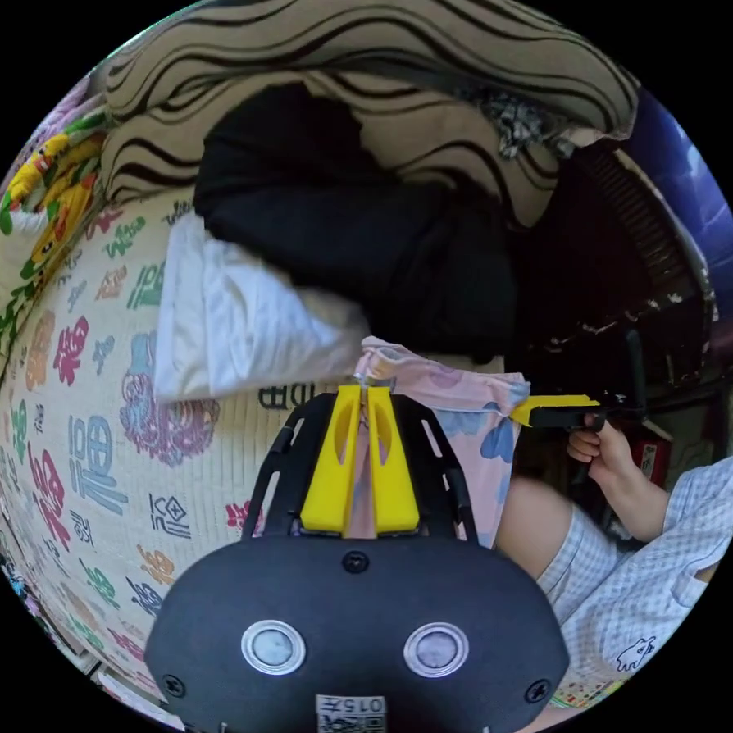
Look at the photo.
Q1. What distance is the white folded garment seen at <228, 323> from the camera at, in centimeters?
A1. About 16.2 centimetres.

Q2. please estimate depth for the black garment seen at <351, 226>
Measure in centimeters.
A2. About 17.6 centimetres.

Q3. what depth is the surface at <420, 340> at
Measure in centimeters.
A3. About 23.9 centimetres.

